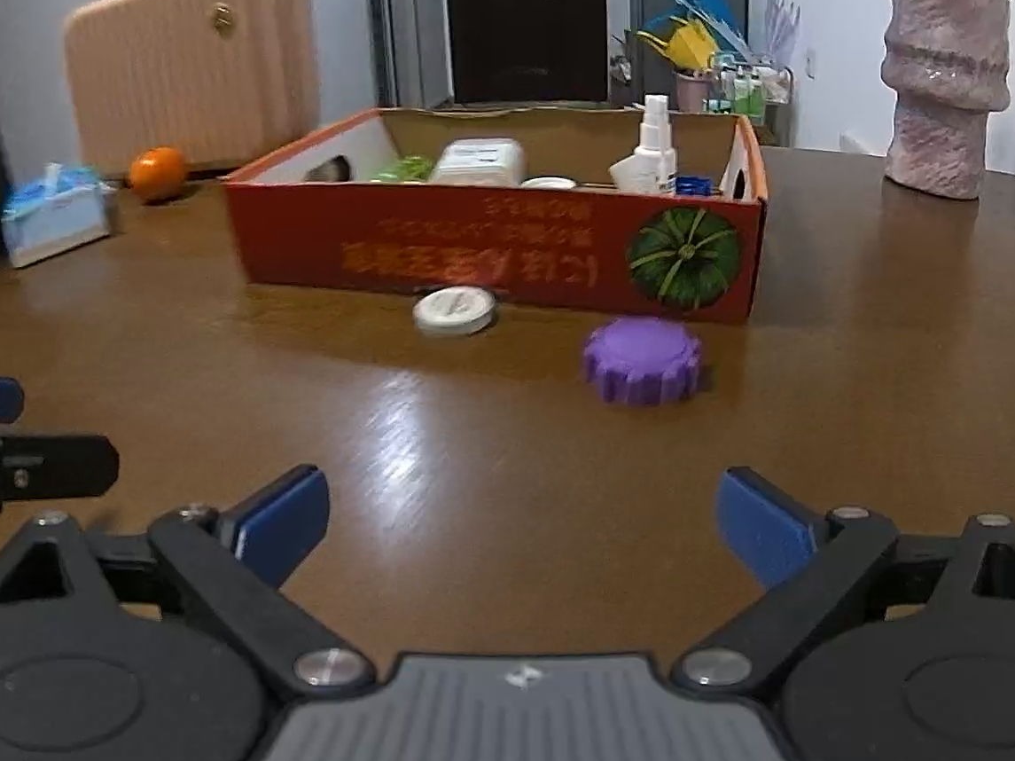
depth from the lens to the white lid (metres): 0.34
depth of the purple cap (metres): 0.28
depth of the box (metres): 0.34
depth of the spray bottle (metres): 0.41
